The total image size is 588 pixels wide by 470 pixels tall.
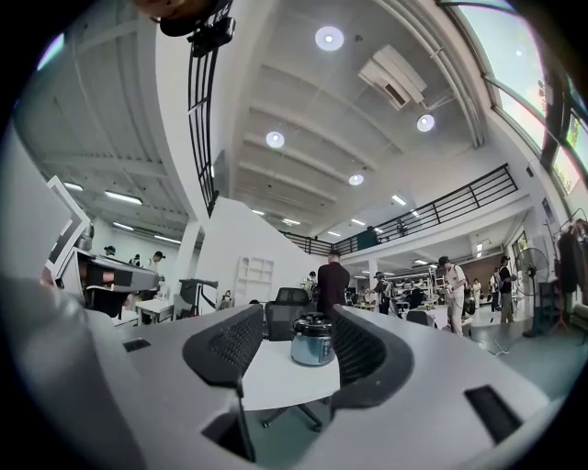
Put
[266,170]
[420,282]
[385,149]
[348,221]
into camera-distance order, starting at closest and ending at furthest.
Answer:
1. [420,282]
2. [385,149]
3. [266,170]
4. [348,221]

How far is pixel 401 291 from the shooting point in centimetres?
419.0

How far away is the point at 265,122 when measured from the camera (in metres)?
4.562

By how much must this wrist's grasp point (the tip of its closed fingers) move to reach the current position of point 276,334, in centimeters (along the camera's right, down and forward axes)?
(-20.0, 89.9, 106.6)

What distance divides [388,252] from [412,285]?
156.4cm

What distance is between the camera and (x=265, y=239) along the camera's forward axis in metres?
4.762

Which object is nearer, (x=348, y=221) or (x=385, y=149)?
(x=385, y=149)

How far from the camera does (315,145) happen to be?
543.9 cm

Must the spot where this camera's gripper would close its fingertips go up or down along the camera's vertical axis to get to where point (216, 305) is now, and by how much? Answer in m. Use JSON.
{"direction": "down", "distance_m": 1.939}

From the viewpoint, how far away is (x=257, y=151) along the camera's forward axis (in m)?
5.845

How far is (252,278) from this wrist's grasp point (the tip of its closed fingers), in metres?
4.354

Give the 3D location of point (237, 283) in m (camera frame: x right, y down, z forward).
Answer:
(-1.770, 1.389, 3.802)

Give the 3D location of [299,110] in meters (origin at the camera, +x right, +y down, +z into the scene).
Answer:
(0.055, -4.541, 4.009)

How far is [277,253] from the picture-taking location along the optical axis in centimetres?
477.5

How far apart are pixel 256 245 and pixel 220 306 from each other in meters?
2.177

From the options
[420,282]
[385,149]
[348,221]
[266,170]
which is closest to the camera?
[420,282]

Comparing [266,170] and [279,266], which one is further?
[266,170]

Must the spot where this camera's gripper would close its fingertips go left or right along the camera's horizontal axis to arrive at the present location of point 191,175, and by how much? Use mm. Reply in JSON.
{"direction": "left", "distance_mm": 1909}

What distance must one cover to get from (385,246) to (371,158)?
159.95 inches

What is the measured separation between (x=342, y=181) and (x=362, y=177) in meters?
2.289

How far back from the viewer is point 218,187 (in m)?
6.694

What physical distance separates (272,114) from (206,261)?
550.4cm

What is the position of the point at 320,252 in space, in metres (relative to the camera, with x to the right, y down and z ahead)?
(1.331, 0.983, 8.054)

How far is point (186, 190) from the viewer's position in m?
2.044

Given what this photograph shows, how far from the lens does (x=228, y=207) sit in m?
4.579

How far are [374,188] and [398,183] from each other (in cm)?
127.4

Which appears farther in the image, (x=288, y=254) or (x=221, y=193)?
(x=221, y=193)
